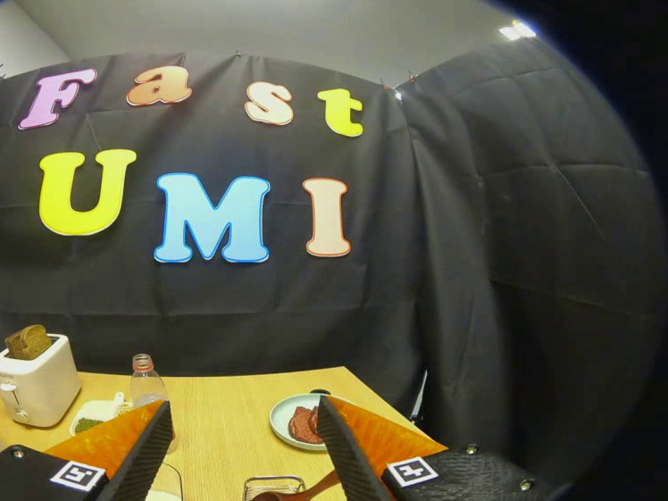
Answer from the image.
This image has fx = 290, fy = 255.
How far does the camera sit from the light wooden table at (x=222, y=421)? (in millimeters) That's 433 millimeters.
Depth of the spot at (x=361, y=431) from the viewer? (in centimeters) Around 10.1 centimeters.
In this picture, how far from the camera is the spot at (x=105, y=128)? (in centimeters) Looks like 60.7 centimeters.
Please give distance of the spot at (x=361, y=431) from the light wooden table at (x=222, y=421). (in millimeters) 487 millimeters or so.
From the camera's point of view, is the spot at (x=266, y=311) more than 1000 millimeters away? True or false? false
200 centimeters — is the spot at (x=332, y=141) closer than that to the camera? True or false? true
